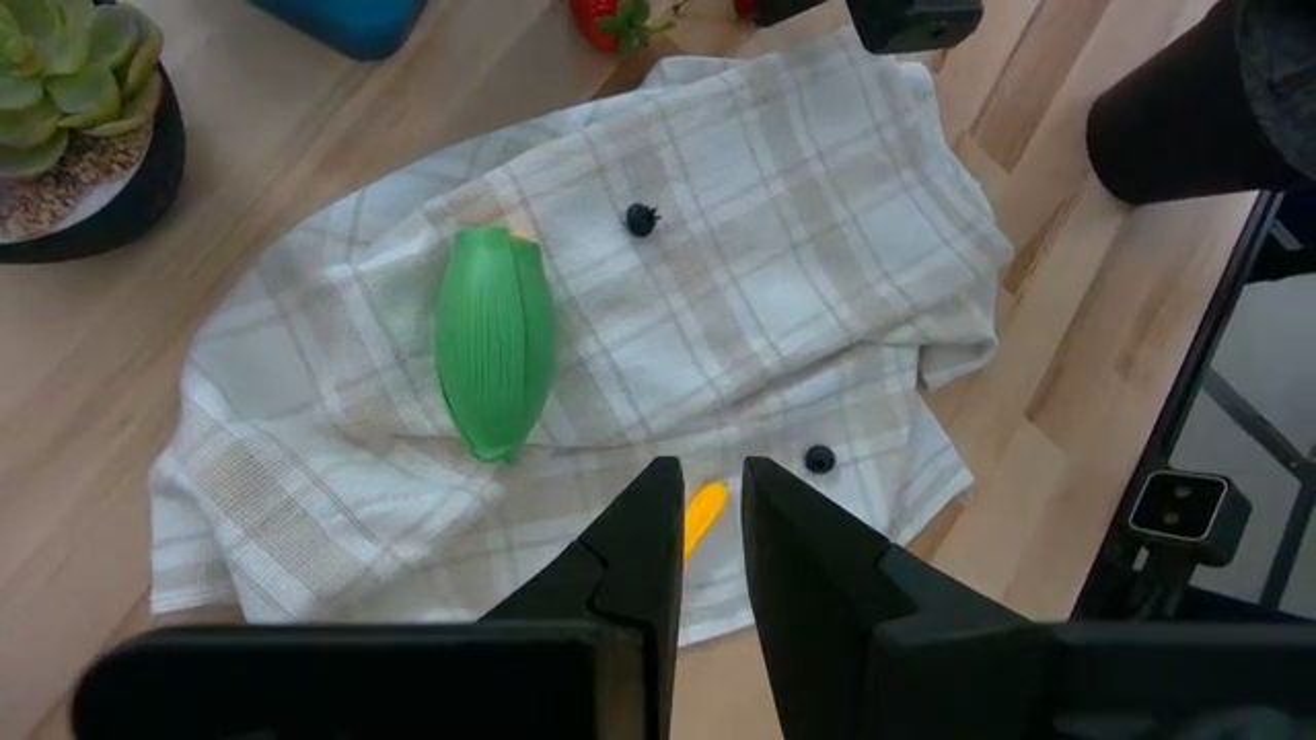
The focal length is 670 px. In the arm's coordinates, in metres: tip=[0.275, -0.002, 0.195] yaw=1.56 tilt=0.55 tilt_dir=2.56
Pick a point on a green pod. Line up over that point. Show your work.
Green pod: pixel (496, 321)
Spot straight below the gripper: (545, 466)
Gap right in the picture ≈ -0.027 m
Gap up in the picture ≈ 0.054 m
Picture right, in the arm's axes = (cos(yaw), sin(yaw)) = (cos(1.56), sin(1.56)) = (0.011, 1.000)
Picture up, in the arm's axes = (-sin(yaw), cos(yaw)) = (-1.000, 0.011)
Move = gap right × picture right + gap up × picture up = -0.027 × (0.011, 1.000) + 0.054 × (-1.000, 0.011) = (-0.054, -0.026) m
New position = tip + move = (0.275, -0.002) + (-0.054, -0.026) = (0.221, -0.028) m
Distance to move = √((-0.054)² + (-0.026)²) = 0.060 m
Lined up before the move (within 0.02 m)? 0.060 ≥ 0.02, so no
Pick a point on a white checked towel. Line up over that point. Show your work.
White checked towel: pixel (761, 325)
Spot straight below the gripper: (545, 466)
Gap right in the picture ≈ 0.103 m
Gap up in the picture ≈ 0.068 m
Picture right, in the arm's axes = (cos(yaw), sin(yaw)) = (cos(1.56), sin(1.56)) = (0.011, 1.000)
Picture up, in the arm's axes = (-sin(yaw), cos(yaw)) = (-1.000, 0.011)
Move = gap right × picture right + gap up × picture up = 0.103 × (0.011, 1.000) + 0.068 × (-1.000, 0.011) = (-0.067, 0.104) m
New position = tip + move = (0.275, -0.002) + (-0.067, 0.104) = (0.208, 0.102) m
Distance to move = √((-0.067)² + 0.104²) = 0.124 m
Lined up before the move (within 0.02 m)? 0.124 ≥ 0.02, so no
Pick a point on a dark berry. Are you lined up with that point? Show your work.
Dark berry: pixel (642, 216)
Spot straight below the gripper: (545, 466)
Gap right in the picture ≈ 0.038 m
Gap up in the picture ≈ 0.111 m
Picture right, in the arm's axes = (cos(yaw), sin(yaw)) = (cos(1.56), sin(1.56)) = (0.011, 1.000)
Picture up, in the arm's axes = (-sin(yaw), cos(yaw)) = (-1.000, 0.011)
Move = gap right × picture right + gap up × picture up = 0.038 × (0.011, 1.000) + 0.111 × (-1.000, 0.011) = (-0.111, 0.039) m
New position = tip + move = (0.275, -0.002) + (-0.111, 0.039) = (0.164, 0.037) m
Distance to move = √((-0.111)² + 0.039²) = 0.118 m
Lined up (within 0.02 m)? 0.118 ≥ 0.02, so no
